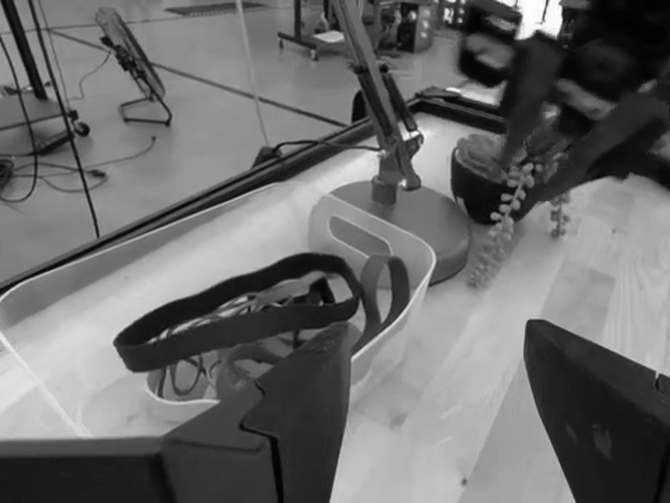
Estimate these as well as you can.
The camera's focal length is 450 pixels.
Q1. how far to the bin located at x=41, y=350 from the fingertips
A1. roughly 0.297m

